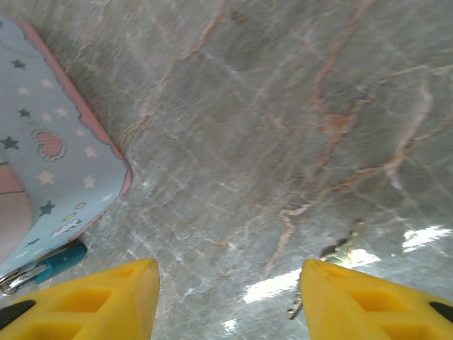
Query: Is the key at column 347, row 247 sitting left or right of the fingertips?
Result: right
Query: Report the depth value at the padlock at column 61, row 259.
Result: approx. 17.4 cm
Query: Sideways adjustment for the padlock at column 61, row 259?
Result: left: 10.7 cm
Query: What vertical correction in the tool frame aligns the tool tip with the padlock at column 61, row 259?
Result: down: 5.6 cm
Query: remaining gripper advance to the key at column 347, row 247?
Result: approx. 2.4 cm
